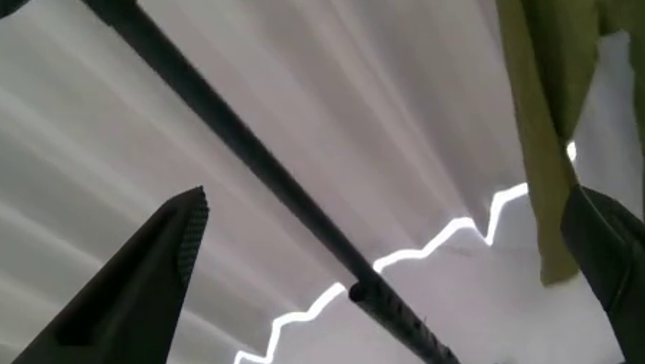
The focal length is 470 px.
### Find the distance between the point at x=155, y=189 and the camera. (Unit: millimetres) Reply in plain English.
The depth of the point at x=155, y=189 is 1064 millimetres.

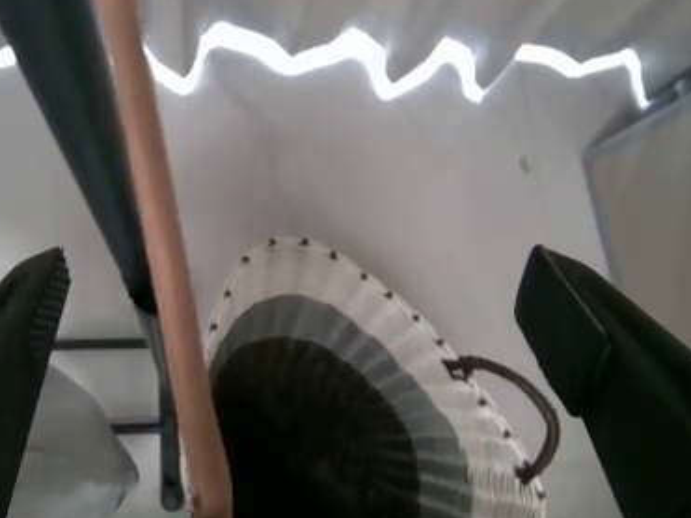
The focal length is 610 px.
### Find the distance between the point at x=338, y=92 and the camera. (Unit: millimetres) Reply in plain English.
The depth of the point at x=338, y=92 is 1264 millimetres.

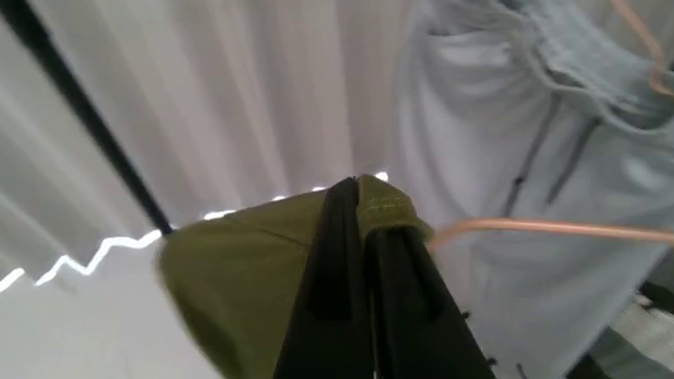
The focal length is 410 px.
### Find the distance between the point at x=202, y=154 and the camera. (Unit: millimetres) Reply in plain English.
The depth of the point at x=202, y=154 is 1254 millimetres.

